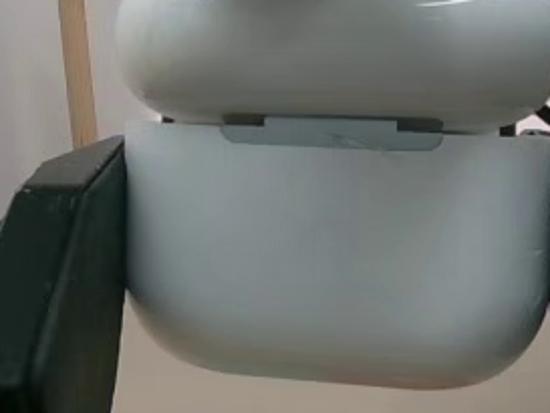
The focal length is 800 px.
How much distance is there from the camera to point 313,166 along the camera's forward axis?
0.088 metres

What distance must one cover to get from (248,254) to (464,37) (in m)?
0.033

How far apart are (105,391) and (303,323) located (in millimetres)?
22

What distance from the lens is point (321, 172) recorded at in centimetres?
8.8

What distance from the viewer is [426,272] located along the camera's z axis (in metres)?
0.086

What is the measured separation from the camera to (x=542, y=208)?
90 millimetres

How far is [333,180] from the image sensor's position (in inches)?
3.44

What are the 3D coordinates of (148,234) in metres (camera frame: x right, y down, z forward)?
(-0.015, 0.003, 0.092)

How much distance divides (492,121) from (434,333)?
24 millimetres

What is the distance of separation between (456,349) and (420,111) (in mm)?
26

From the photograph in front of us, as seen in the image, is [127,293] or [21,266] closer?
[21,266]

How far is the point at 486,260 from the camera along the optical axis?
8.6cm

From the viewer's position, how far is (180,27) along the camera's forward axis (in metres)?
0.083

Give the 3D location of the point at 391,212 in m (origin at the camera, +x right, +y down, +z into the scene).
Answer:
(0.013, 0.000, 0.087)

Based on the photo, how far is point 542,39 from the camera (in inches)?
3.16

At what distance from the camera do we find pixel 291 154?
88mm

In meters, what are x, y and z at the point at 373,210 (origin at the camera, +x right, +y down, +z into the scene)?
(0.011, 0.000, 0.087)

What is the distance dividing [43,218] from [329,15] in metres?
0.035

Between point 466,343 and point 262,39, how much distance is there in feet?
0.128
